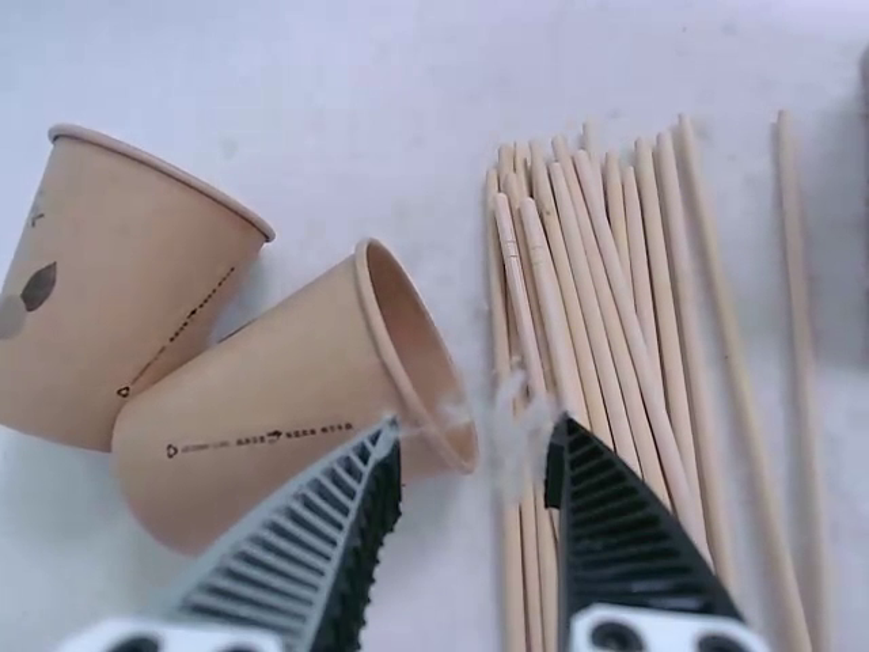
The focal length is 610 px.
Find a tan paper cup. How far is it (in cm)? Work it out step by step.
Position in the image: (133, 251)
Endpoints: (82, 446), (166, 165)
Apparent size = √((166 - 82)² + (446 - 165)²) = 293 px
Actual size ≈ 8.0 cm
Depth = focal length × actual size / apparent size = 610 × 8.0 / 293 = 16.7 cm
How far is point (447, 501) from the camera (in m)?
0.193
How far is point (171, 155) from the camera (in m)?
0.240
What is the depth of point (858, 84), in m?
0.212
